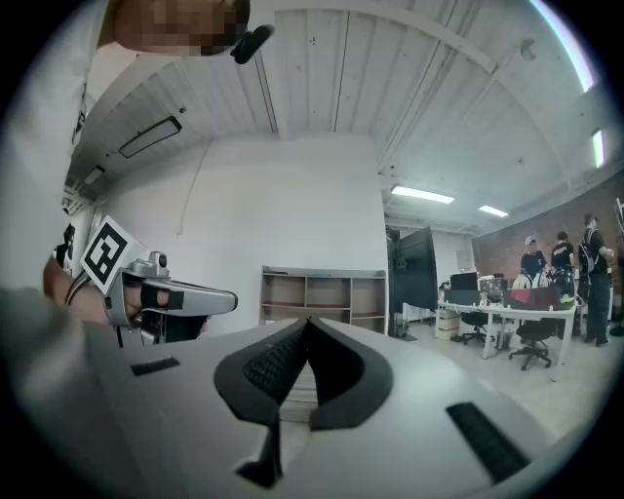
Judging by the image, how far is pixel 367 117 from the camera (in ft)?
4.119

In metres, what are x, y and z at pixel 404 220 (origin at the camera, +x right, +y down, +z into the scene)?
(2.456, -0.706, 3.622)

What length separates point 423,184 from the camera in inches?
88.02

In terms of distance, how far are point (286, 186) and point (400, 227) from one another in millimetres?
3636

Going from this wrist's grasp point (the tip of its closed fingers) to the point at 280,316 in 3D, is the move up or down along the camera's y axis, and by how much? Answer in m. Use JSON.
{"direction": "down", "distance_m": 0.485}

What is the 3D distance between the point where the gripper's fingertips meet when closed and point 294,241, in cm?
107.6

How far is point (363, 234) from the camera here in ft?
3.918

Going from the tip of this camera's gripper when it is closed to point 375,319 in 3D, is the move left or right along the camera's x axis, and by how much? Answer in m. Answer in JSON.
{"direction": "right", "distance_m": 0.496}

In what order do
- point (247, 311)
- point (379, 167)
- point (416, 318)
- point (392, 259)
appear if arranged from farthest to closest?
1. point (416, 318)
2. point (379, 167)
3. point (392, 259)
4. point (247, 311)

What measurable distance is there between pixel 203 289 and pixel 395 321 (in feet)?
5.873

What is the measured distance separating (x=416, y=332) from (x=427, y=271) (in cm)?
286.0

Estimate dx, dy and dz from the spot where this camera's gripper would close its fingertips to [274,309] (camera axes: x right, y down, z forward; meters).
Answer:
(-0.302, 0.434, 0.951)

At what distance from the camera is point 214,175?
4.285 feet

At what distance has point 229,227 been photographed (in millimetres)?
1183

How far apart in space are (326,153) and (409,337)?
2184 millimetres

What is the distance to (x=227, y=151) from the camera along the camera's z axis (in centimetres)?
138.6

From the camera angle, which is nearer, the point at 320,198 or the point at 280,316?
the point at 280,316

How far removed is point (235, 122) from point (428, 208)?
13.030 feet

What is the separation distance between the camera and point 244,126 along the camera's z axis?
4.496 feet

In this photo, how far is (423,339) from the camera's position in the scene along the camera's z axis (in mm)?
2329

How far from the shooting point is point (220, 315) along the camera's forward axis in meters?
1.021

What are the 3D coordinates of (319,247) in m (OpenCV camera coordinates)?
(0.038, 0.005, 1.162)

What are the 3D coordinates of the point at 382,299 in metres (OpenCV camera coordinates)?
(0.505, 0.396, 0.994)

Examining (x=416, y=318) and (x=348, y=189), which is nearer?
(x=348, y=189)

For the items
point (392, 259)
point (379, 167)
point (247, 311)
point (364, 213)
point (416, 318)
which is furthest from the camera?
point (416, 318)

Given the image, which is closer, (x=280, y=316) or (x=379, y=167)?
(x=280, y=316)

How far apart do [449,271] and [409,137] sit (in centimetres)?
409.2
